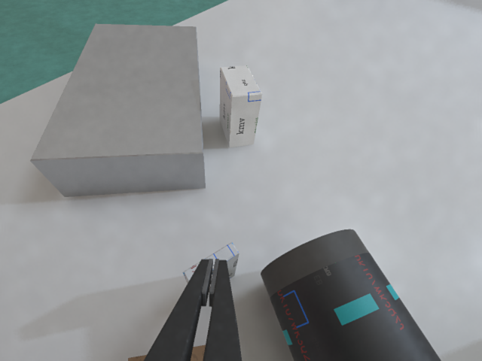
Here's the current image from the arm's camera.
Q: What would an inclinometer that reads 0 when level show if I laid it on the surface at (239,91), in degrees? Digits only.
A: 1
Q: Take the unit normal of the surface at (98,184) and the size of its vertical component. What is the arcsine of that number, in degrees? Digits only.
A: 0
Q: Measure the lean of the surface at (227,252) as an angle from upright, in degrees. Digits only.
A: 90
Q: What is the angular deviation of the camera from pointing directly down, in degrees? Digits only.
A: 36
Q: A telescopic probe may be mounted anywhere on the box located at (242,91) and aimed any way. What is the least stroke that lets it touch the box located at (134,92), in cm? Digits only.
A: 2.0
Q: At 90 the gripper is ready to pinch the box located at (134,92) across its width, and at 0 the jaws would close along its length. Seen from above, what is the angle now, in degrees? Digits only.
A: 81
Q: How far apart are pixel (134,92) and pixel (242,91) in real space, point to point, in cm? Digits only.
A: 9.8
